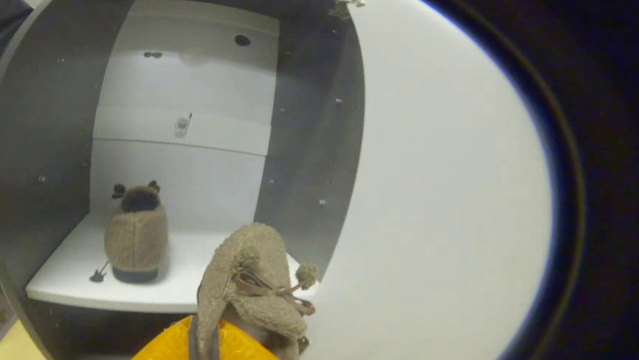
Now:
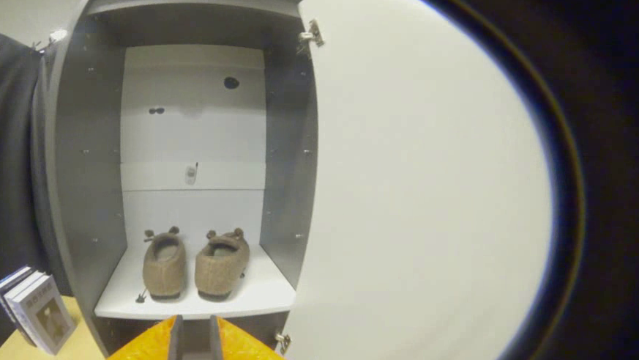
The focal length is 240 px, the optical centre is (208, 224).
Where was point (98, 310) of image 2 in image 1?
[32, 288]
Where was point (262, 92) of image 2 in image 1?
[274, 55]
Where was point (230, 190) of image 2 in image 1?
[226, 152]
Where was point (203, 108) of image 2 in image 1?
[207, 59]
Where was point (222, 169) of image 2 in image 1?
[219, 126]
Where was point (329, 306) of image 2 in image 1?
[384, 289]
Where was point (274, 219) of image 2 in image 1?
[279, 188]
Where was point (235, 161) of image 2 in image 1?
[235, 119]
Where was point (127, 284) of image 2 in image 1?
[81, 256]
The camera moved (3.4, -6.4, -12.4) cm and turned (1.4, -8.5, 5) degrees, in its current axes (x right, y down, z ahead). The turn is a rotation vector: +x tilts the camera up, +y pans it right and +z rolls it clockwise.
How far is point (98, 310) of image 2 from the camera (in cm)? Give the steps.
Match in image 1: (32, 288)
Lens distortion: too large to triangulate
Estimated depth ~ 33.0 cm
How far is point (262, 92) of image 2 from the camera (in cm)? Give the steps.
Match in image 1: (274, 55)
Lens distortion: too large to triangulate
Estimated depth ~ 50.7 cm
